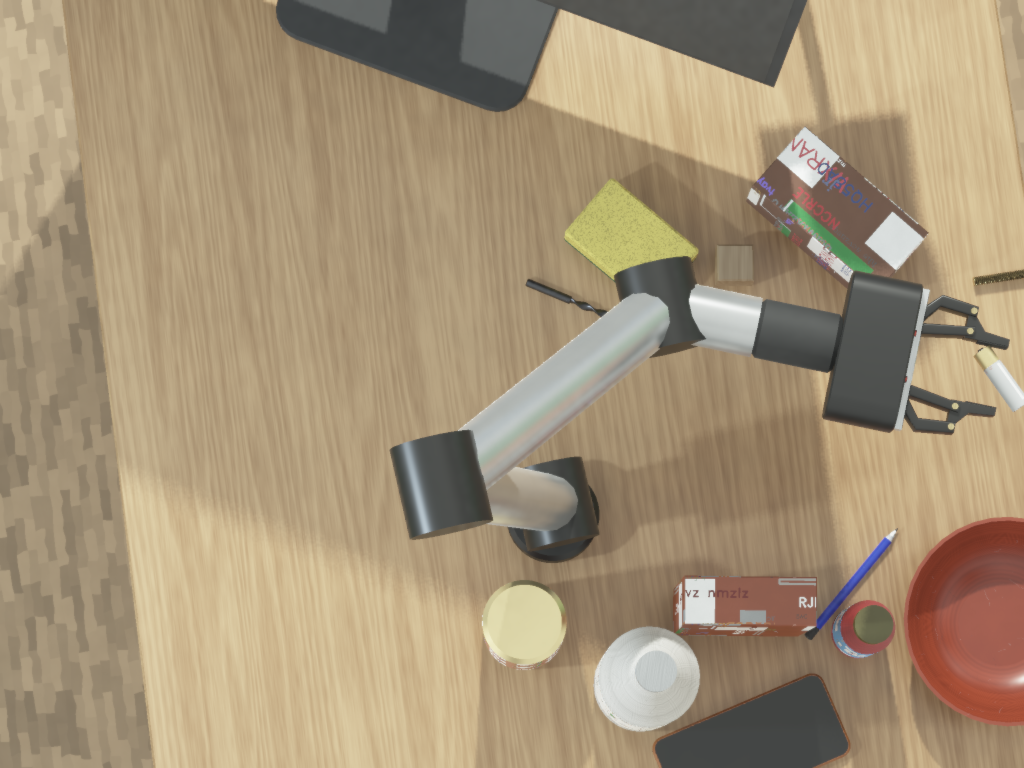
The estimated depth of the phone at x=762, y=732 from the camera is 9.4 feet.
The camera sees the bottle at x=646, y=679 at a depth of 8.4 feet.
Measured point to point, the phone at x=762, y=732 and the battery at x=1000, y=377 are 1.5 feet apart.
